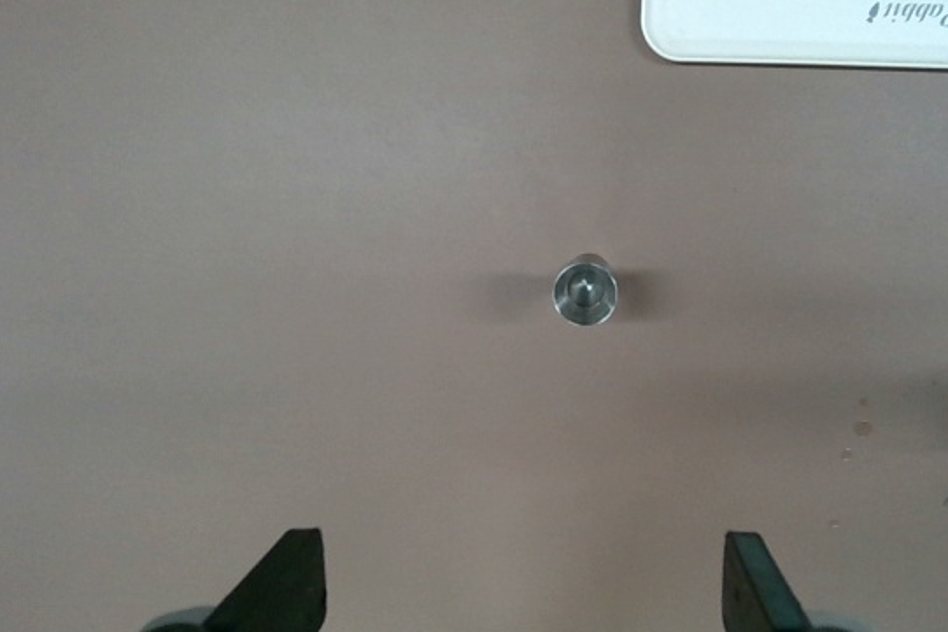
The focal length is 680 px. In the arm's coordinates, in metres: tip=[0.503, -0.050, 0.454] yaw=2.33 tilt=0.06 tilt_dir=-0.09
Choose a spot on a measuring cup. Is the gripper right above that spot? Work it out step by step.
Measuring cup: pixel (584, 293)
Spot straight below the gripper: (578, 319)
Gap right in the picture ≈ 0.008 m
Gap up in the picture ≈ 0.033 m
Picture right, in the arm's axes = (cos(yaw), sin(yaw)) = (cos(2.33), sin(2.33)) = (-0.688, 0.725)
Picture up, in the arm's axes = (-sin(yaw), cos(yaw)) = (-0.725, -0.688)
Move = gap right × picture right + gap up × picture up = 0.008 × (-0.688, 0.725) + 0.033 × (-0.725, -0.688) = (-0.029, -0.017) m
New position = tip + move = (0.503, -0.050) + (-0.029, -0.017) = (0.474, -0.067) m
Length of the move = √((-0.029)² + (-0.017)²) = 0.034 m
Lined up (within 0.02 m)? 0.034 ≥ 0.02, so no
